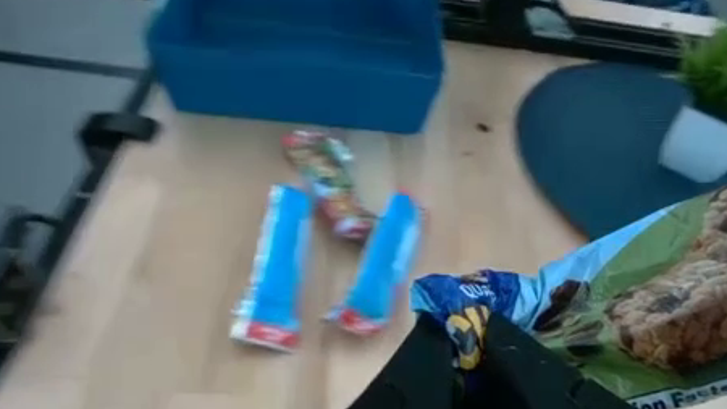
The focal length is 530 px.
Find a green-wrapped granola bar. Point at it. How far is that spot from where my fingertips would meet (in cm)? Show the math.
Where the fingertips would meet: pixel (462, 334), depth ≈ 10.9 cm
Green-wrapped granola bar: pixel (718, 280), depth ≈ 10.5 cm
Forward = object depth − fingertip depth = 10.5 − 10.9 = -0.4 cm
Right of the fingertips ≈ 5.1 cm
Down from the fingertips ≈ -1.1 cm
Total distance = √(forward² + right² + down²) = √((-0.4)² + 5.1² + (-1.1)²) = 5.2 cm
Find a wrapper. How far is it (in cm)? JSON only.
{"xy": [459, 314], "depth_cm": 10.0}
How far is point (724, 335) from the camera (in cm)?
10.3
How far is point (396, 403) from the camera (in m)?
0.067
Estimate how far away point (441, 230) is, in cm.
42.5
